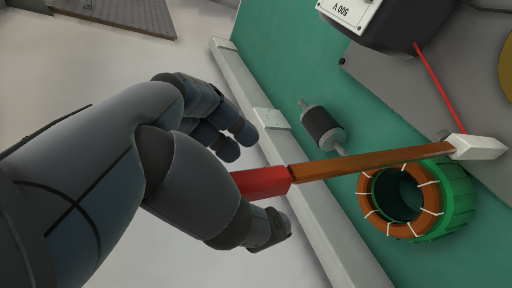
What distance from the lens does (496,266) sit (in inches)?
11.33

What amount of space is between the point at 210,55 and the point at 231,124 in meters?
0.936

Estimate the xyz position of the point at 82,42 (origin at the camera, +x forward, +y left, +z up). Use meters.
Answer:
(0.709, 0.525, 0.307)

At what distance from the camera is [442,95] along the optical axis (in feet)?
1.072

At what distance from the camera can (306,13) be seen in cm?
60.5

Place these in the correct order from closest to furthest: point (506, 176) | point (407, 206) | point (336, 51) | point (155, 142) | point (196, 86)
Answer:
point (155, 142) → point (196, 86) → point (506, 176) → point (407, 206) → point (336, 51)

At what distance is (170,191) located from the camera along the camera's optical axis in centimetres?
6.9

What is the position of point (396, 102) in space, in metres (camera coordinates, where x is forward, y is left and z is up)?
(0.389, -0.233, 0.069)

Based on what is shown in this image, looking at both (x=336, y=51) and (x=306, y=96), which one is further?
(x=306, y=96)

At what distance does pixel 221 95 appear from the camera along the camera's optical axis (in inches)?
6.10

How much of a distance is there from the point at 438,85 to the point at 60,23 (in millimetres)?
1016

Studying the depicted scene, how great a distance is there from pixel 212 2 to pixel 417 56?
1.816 metres

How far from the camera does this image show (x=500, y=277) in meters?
0.285

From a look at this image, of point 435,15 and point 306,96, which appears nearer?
point 435,15

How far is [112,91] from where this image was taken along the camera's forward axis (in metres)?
0.591

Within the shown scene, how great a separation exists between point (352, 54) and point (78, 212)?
0.516 metres

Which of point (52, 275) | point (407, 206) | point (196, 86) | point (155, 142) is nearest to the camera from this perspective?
point (52, 275)

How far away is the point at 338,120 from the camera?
505 millimetres

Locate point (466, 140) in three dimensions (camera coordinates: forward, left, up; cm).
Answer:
(22.8, -20.5, 0.3)

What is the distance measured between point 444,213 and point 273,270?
10.41 inches

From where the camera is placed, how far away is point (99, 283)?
30.1cm

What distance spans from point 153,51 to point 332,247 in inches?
32.74
